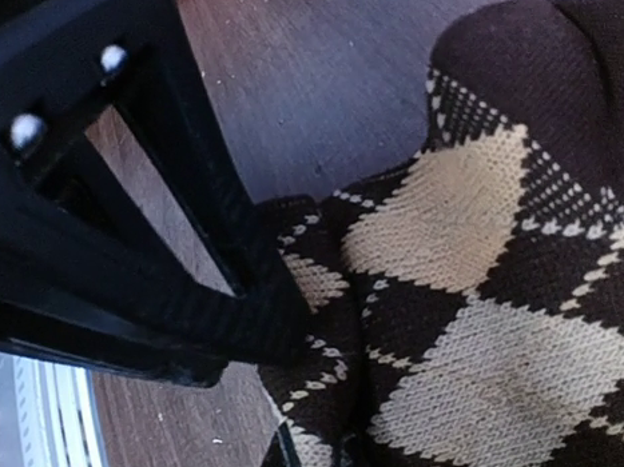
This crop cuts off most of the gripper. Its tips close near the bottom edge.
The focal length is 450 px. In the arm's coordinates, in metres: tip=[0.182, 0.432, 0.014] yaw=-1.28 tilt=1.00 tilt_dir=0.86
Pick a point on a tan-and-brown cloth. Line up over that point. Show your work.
Tan-and-brown cloth: pixel (519, 292)
Going straight down, the gripper lands at: (337, 442)
Gap right in the picture ≈ 0.047 m
Gap up in the picture ≈ 0.029 m
Picture right, in the arm's axes = (cos(yaw), sin(yaw)) = (cos(-1.28), sin(-1.28)) = (0.287, -0.958)
Picture up, in the arm's axes = (-sin(yaw), cos(yaw)) = (0.958, 0.287)
Move = gap right × picture right + gap up × picture up = 0.047 × (0.287, -0.958) + 0.029 × (0.958, 0.287) = (0.041, -0.037) m
Target = tip + move = (0.182, 0.432) + (0.041, -0.037) = (0.223, 0.395) m
Length of the move = √(0.041² + (-0.037)²) = 0.055 m
Already lined up (within 0.02 m)? 0.055 ≥ 0.02, so no
